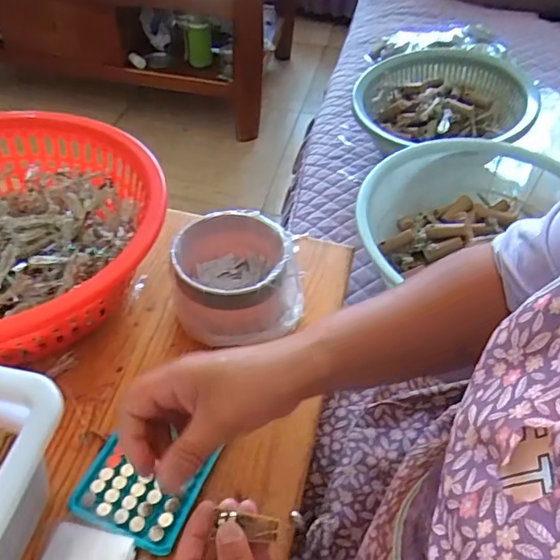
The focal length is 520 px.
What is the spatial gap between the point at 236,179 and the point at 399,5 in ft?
2.191

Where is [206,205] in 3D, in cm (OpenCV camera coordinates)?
(-22.0, -22.2, 155.2)

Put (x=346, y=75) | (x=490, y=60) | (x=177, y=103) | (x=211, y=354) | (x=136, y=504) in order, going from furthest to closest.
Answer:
(x=177, y=103) > (x=346, y=75) > (x=490, y=60) > (x=136, y=504) > (x=211, y=354)

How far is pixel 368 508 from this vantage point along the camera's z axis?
1.516ft

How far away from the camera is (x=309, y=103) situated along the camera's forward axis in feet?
6.343

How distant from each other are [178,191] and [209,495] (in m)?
1.208

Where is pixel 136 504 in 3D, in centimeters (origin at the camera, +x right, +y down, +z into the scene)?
(-11.7, 18.3, 42.2)

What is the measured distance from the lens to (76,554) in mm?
399

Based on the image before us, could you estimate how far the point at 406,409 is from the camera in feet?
1.661

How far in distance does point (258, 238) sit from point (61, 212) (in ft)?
0.686

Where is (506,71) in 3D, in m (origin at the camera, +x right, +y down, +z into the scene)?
(0.396, -0.365, 0.910)

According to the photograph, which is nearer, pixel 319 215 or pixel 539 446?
pixel 539 446

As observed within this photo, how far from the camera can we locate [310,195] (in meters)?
0.867

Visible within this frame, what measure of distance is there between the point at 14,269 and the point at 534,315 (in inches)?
17.47

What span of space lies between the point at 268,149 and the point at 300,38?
589 millimetres

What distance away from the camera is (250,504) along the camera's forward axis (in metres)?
0.394

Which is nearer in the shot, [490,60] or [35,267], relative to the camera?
[35,267]

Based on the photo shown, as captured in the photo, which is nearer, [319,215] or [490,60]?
[319,215]

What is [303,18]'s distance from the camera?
2067 millimetres

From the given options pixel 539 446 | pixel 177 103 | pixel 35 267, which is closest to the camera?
pixel 539 446

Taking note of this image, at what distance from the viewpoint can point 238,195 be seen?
161.4 cm

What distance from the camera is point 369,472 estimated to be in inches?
18.67

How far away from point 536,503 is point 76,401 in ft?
1.316
